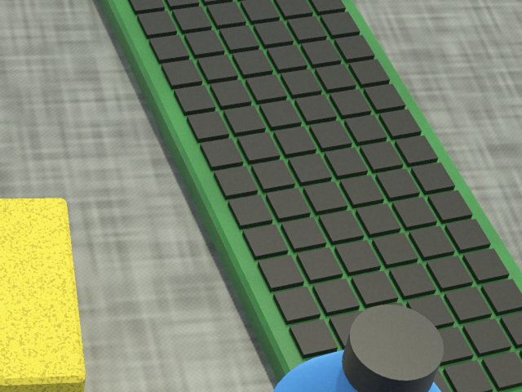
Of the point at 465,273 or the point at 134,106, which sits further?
the point at 134,106

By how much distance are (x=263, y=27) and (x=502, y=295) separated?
19.9 cm

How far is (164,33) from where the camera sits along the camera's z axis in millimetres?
806

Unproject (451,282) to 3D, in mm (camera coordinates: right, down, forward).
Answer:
(86, 39, 717)

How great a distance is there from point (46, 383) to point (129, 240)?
0.359 ft

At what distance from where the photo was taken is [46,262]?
677 mm

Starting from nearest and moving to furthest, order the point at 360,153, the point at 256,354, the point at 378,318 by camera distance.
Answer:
1. the point at 378,318
2. the point at 256,354
3. the point at 360,153

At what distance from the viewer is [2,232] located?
0.685 meters

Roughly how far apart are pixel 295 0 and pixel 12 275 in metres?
0.250

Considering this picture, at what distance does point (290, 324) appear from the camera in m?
0.690

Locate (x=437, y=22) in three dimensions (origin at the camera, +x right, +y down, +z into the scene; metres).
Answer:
(0.097, -0.095, 0.872)

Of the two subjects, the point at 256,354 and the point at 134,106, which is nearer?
the point at 256,354

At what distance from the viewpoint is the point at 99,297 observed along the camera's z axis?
702mm

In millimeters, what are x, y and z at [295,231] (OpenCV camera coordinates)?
(16, 16, 724)

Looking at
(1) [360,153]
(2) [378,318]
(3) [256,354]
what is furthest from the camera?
(1) [360,153]

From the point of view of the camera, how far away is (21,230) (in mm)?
688

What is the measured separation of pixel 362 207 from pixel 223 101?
8.9cm

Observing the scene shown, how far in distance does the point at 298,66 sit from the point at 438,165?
91 mm

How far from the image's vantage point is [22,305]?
659 mm

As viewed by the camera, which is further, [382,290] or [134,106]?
[134,106]

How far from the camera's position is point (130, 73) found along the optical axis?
0.806 m

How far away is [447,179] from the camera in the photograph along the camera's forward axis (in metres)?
0.763

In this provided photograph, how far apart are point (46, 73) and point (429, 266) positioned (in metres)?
0.219
